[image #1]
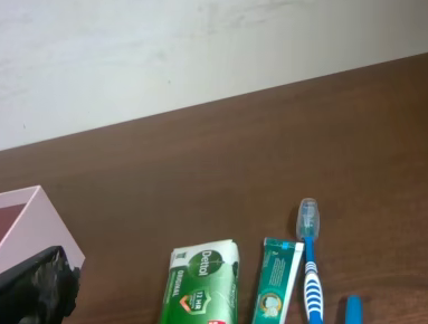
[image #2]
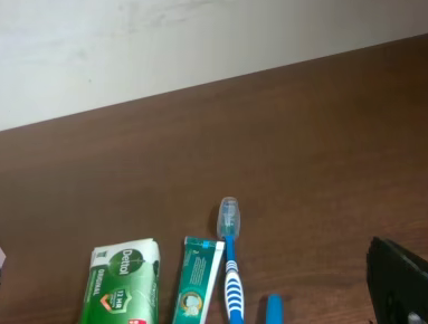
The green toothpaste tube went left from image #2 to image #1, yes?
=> No.
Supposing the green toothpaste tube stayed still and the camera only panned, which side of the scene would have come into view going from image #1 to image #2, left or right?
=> Right.
